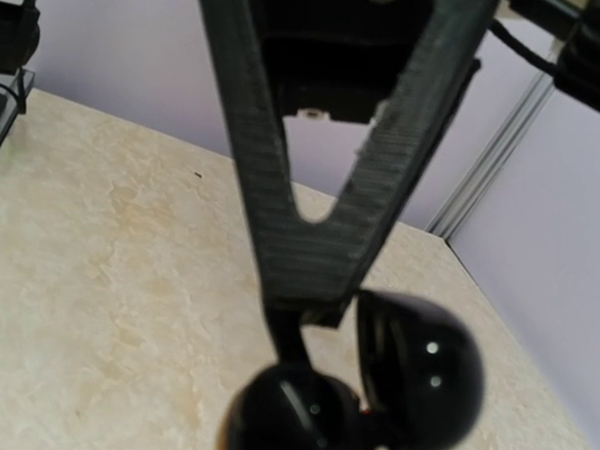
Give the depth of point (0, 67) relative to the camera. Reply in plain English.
Approximately 40.4 cm.
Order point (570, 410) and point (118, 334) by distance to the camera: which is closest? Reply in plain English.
Point (118, 334), it seems.
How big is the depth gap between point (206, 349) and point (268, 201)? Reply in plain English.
I'd say 30.3 cm.
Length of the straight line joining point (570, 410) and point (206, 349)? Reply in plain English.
I'd say 54.0 cm.
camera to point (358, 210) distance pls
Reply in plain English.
9.3 cm from the camera.
